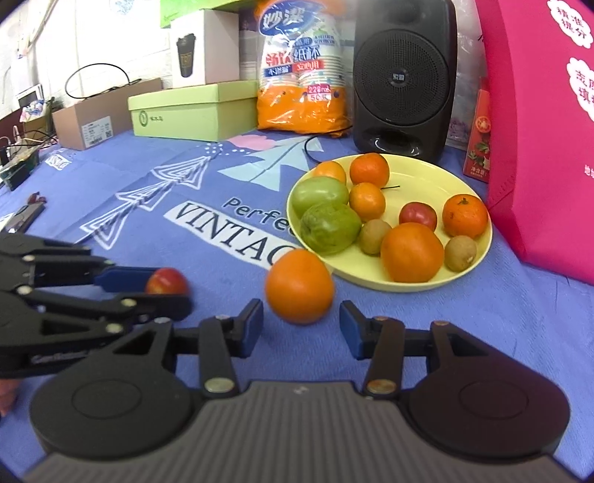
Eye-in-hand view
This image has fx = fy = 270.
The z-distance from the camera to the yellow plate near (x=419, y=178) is 28.0 cm.
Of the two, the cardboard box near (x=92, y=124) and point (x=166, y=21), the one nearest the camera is point (x=166, y=21).
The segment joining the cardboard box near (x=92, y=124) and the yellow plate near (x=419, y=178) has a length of 67.4 cm.
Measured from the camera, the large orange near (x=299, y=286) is 15.0 cm away.
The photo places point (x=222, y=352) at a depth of 7.1 cm.
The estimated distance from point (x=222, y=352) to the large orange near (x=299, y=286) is 8.2 cm.
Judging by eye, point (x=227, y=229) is 23.9 cm from the camera.
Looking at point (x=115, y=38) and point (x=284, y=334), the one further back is point (x=115, y=38).
